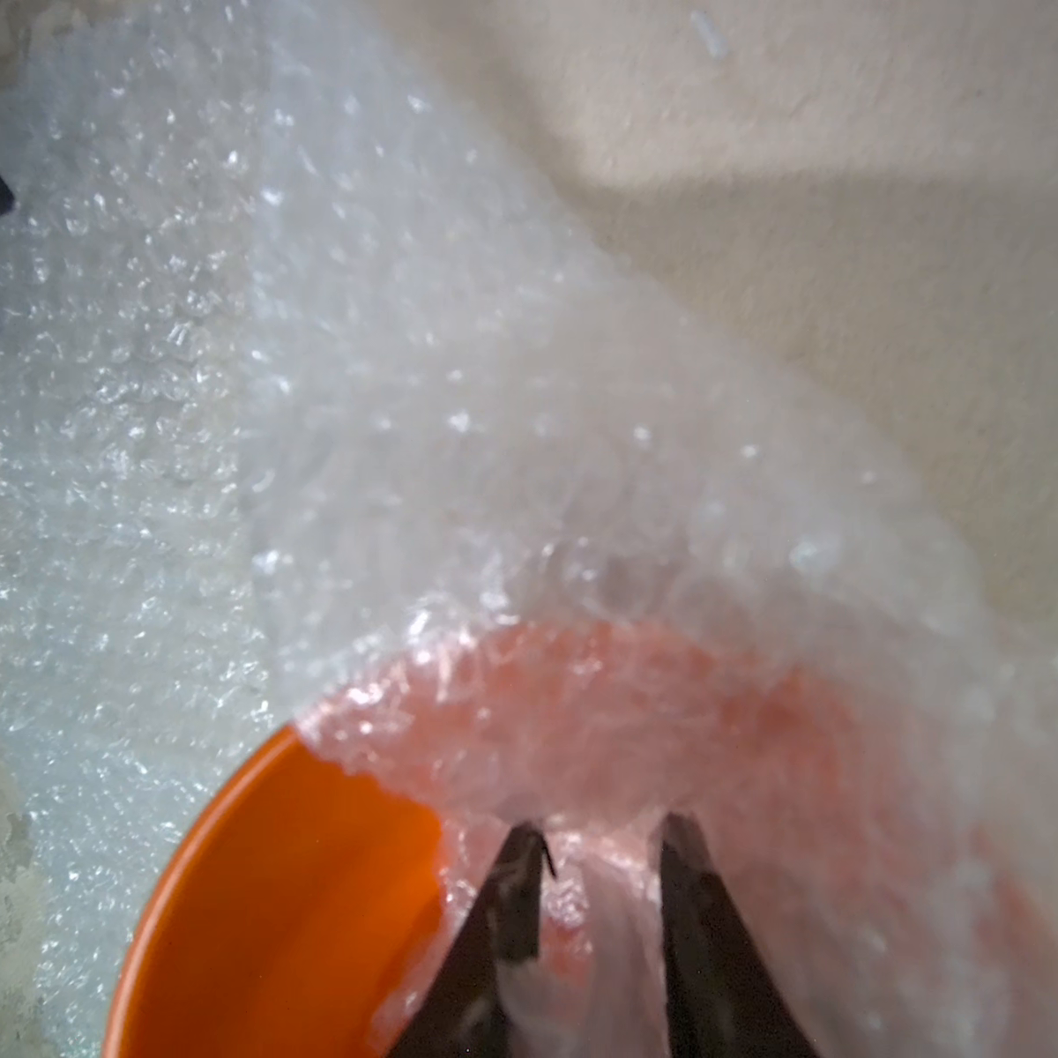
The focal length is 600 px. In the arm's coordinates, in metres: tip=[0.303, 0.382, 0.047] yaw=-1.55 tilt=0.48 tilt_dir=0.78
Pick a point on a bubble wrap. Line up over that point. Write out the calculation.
Bubble wrap: pixel (215, 160)
Spot straight below the gripper: (657, 764)
Error right in the image ≈ -0.110 m
Error up in the image ≈ 0.125 m
Image right, in the arm's axes = (cos(yaw), sin(yaw)) = (cos(-1.55), sin(-1.55)) = (0.021, -1.000)
Image up, in the arm's axes = (-sin(yaw), cos(yaw)) = (1.000, 0.021)
Move = error right · image right + error up · image up = -0.110 · (0.021, -1.000) + 0.125 · (1.000, 0.021) = (0.123, 0.113) m
New position = tip + move = (0.303, 0.382) + (0.123, 0.113) = (0.426, 0.495) m
Distance to move = √(0.123² + 0.113²) = 0.167 m
Lined up already (within 0.02 m)? 0.167 ≥ 0.02, so no
